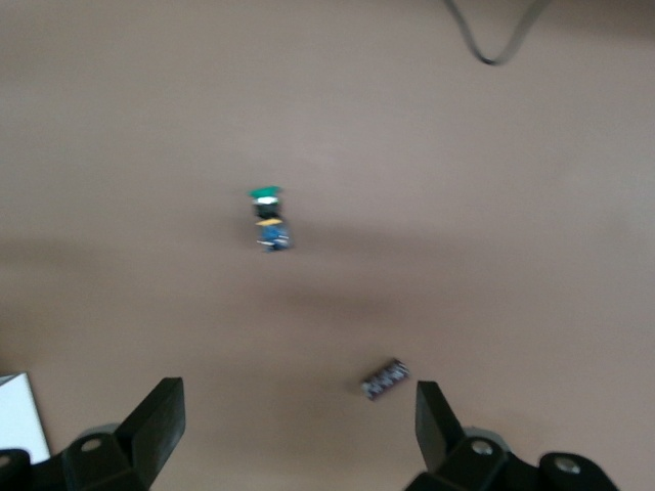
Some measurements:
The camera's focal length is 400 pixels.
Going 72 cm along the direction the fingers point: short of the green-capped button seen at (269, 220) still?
Nope
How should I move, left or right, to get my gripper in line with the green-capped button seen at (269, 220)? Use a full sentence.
Relative to the gripper, the green-capped button seen at (269, 220) is on the left.
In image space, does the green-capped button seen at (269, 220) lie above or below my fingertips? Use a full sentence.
The green-capped button seen at (269, 220) appears above the fingertips in the 2D image.
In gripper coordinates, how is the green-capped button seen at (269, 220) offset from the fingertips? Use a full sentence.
The fingertips will meet the green-capped button seen at (269, 220) after a gripper-frame move of 5.9 cm to the left, 5.5 cm up and 32.6 cm forward.
